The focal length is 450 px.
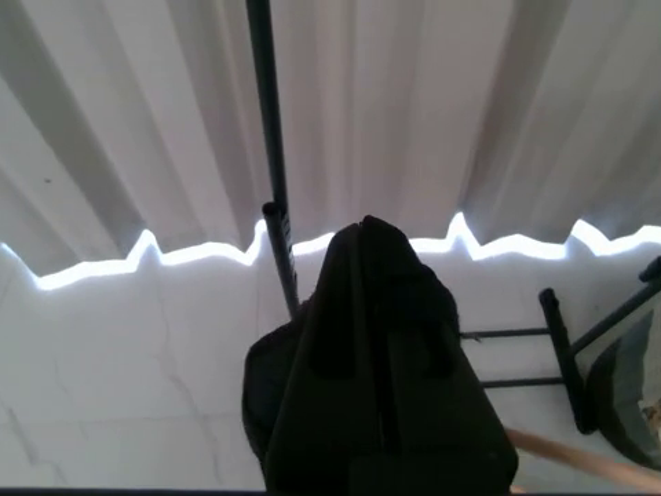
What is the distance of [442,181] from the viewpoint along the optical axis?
124.0 centimetres

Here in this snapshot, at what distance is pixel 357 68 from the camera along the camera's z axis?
0.957 metres

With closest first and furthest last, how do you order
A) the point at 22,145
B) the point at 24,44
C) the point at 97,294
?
1. the point at 24,44
2. the point at 22,145
3. the point at 97,294

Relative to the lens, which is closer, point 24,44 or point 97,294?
point 24,44

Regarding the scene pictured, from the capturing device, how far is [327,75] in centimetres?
98.1

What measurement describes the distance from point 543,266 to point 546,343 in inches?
9.85

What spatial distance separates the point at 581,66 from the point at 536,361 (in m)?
0.767

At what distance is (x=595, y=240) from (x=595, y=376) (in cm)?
49.4

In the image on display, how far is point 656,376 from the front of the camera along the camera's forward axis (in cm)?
86.0

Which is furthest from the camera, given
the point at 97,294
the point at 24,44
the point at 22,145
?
the point at 97,294

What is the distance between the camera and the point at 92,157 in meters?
1.117

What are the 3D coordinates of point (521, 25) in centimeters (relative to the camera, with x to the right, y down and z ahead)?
(38.3, -44.6, 89.7)

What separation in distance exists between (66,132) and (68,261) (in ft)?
1.663

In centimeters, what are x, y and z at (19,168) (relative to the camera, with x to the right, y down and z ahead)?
(-77.8, -19.9, 110.5)

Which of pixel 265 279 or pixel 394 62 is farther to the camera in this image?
pixel 265 279

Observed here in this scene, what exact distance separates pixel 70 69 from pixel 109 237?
551mm

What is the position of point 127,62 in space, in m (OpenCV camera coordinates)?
(-0.416, -0.380, 0.909)

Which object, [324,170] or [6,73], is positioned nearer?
[6,73]

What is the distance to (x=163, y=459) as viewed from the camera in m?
1.125

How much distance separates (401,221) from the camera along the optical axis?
1374mm

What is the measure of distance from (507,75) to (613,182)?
56.3cm

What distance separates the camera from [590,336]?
1109mm

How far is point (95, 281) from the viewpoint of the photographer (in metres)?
1.356
